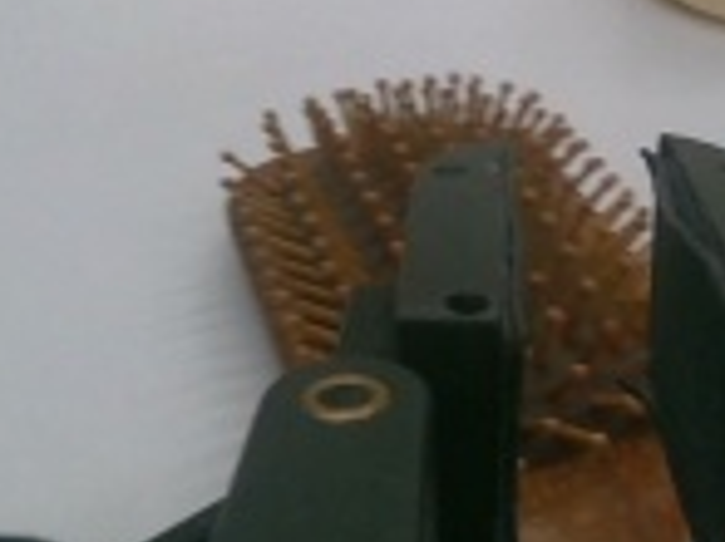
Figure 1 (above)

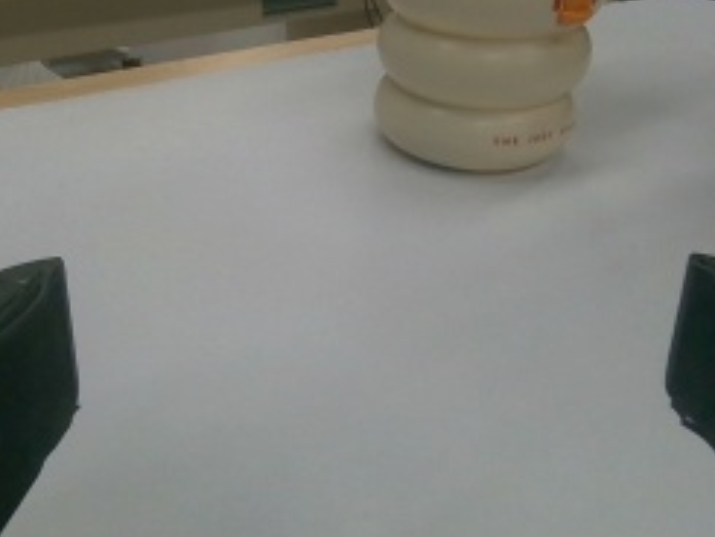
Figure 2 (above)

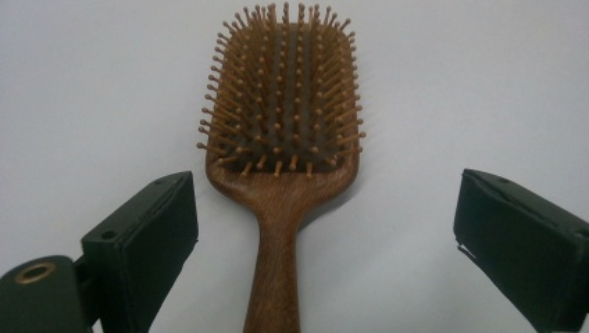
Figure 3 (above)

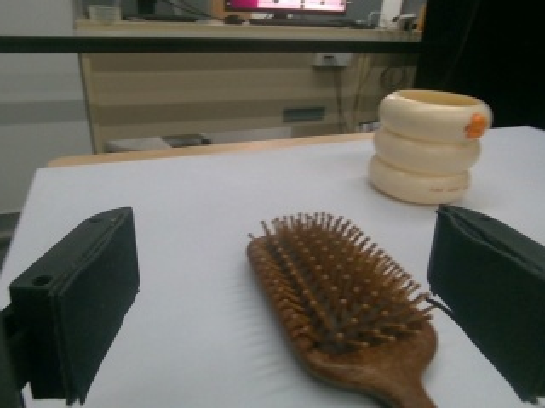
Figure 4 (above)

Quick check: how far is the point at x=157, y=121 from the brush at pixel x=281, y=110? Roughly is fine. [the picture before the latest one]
Roughly 9 cm in a straight line.
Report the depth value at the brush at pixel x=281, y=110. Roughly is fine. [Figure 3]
Depth: 16 cm.
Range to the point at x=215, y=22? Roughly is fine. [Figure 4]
About 147 cm.
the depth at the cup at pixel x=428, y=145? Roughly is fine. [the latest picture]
I'd estimate 36 cm.
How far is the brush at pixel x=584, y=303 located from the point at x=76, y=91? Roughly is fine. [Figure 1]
About 19 cm, straight-line.
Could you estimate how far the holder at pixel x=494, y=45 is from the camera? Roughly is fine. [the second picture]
That's 28 cm.
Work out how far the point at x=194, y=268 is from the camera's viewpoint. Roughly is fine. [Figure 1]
Around 26 cm.
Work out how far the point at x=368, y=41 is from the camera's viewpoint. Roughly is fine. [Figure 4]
Maybe 132 cm.
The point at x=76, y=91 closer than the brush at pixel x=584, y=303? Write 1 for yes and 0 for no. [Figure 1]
0
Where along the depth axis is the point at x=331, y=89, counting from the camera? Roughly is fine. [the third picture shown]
Looks like 16 cm.
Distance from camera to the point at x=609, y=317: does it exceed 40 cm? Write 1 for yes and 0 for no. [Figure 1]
0
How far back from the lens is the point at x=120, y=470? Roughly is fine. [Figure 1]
Roughly 22 cm.
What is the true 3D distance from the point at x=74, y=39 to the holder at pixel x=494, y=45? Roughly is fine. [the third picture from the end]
Looks like 127 cm.
